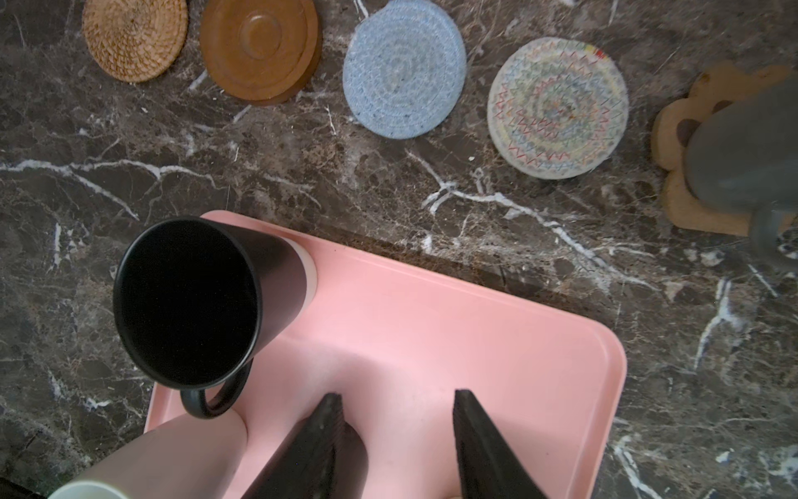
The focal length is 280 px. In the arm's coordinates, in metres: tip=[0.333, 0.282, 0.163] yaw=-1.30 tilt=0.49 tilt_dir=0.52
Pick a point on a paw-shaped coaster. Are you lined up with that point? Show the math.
Paw-shaped coaster: at (667, 127)
Where the gripper would land: (418, 311)
Offset right in the picture ~ 0.193 m
Offset up in the picture ~ 0.137 m
Picture right, in the arm's axes = (cos(yaw), sin(yaw)) = (cos(-1.30), sin(-1.30)) = (0.267, -0.964)
Picture up, in the arm's axes = (-sin(yaw), cos(yaw)) = (0.964, 0.267)
Move = offset right * picture right + offset up * picture up = 0.193 * (0.267, -0.964) + 0.137 * (0.964, 0.267) = (0.184, -0.149) m
Goal = tip + move = (0.333, 0.282) + (0.184, -0.149) = (0.517, 0.133) m
Length of the move = sqrt(0.184**2 + (-0.149)**2) = 0.237 m
Lined up (within 0.02 m)? 0.237 >= 0.02, so no
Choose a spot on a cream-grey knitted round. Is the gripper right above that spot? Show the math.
Cream-grey knitted round: at (557, 108)
Where the gripper would land: (418, 311)
Offset right in the picture ~ 0.111 m
Offset up in the picture ~ 0.155 m
Picture right, in the arm's axes = (cos(yaw), sin(yaw)) = (cos(-1.30), sin(-1.30)) = (0.267, -0.964)
Picture up, in the arm's axes = (-sin(yaw), cos(yaw)) = (0.964, 0.267)
Move = offset right * picture right + offset up * picture up = 0.111 * (0.267, -0.964) + 0.155 * (0.964, 0.267) = (0.179, -0.066) m
Goal = tip + move = (0.333, 0.282) + (0.179, -0.066) = (0.512, 0.216) m
Length of the move = sqrt(0.179**2 + (-0.066)**2) = 0.191 m
Lined up (within 0.02 m)? 0.191 >= 0.02, so no
